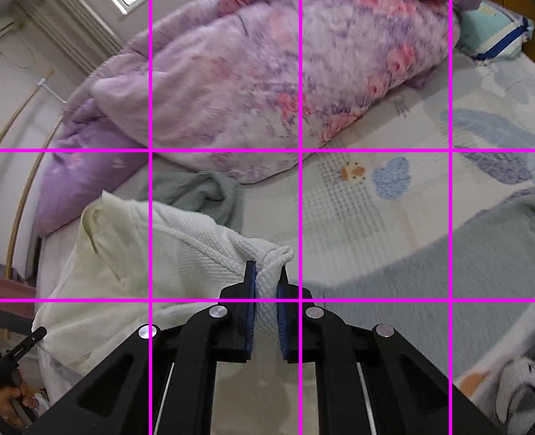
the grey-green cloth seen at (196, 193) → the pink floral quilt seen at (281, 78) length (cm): 22.6
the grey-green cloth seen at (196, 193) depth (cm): 36.5
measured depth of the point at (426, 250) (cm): 23.4
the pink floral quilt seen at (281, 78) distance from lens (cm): 28.6
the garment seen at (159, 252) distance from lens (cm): 19.3
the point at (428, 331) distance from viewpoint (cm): 19.6
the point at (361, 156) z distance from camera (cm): 31.4
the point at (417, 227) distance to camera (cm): 25.1
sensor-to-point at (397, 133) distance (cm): 30.3
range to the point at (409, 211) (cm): 26.2
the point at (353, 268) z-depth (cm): 26.5
